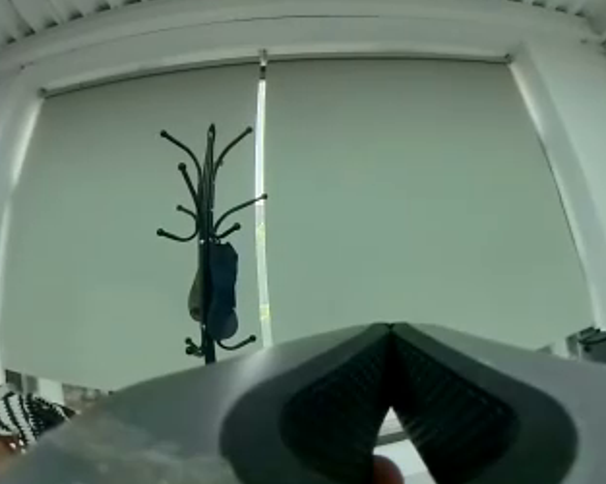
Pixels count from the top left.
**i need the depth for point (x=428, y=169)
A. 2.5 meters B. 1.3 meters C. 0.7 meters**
B

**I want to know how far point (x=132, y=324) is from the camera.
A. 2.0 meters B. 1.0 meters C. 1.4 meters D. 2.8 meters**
C

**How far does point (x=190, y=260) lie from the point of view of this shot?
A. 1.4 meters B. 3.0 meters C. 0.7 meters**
A

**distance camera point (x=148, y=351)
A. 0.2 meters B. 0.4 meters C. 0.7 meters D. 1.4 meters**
D

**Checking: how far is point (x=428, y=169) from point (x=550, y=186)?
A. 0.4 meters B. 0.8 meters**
B

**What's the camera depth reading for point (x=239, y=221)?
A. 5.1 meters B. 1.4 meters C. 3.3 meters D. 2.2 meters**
B

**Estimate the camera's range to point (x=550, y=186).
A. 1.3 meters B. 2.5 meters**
A

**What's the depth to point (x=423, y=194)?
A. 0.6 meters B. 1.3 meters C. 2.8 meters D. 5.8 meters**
B

